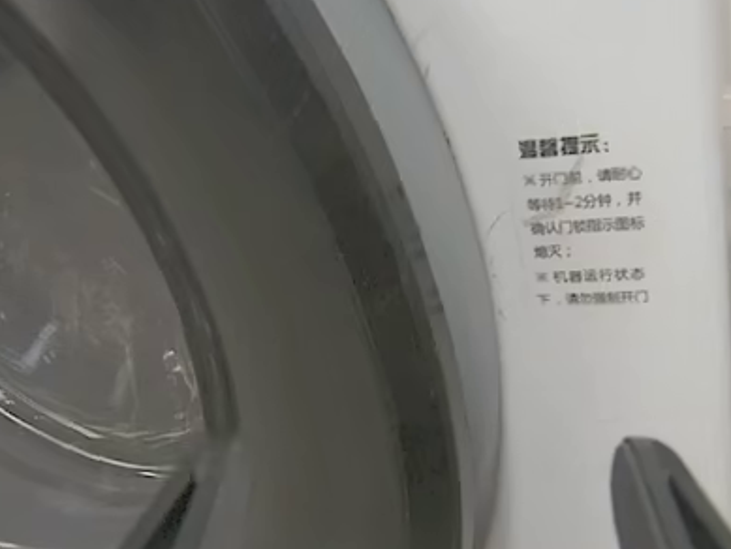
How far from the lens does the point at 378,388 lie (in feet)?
0.786

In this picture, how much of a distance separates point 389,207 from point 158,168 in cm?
5.9

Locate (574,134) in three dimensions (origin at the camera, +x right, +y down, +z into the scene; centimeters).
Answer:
(5.2, -3.5, 24.1)

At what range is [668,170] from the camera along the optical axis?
23.6 cm

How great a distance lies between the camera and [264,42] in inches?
8.26

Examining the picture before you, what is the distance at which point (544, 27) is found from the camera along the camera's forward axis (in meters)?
0.234

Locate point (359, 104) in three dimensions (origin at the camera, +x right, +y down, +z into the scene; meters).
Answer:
(-0.002, -0.038, 0.216)

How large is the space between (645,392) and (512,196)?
0.228 ft

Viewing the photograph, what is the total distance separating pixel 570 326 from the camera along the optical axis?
0.869ft

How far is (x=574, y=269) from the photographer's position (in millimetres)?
257

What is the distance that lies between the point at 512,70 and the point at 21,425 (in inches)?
12.90

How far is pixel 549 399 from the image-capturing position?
0.277 metres

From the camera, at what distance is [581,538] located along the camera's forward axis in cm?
29.6

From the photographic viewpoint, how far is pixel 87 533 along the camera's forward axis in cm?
43.5

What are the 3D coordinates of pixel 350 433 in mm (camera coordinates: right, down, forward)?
(-6, 44, 250)
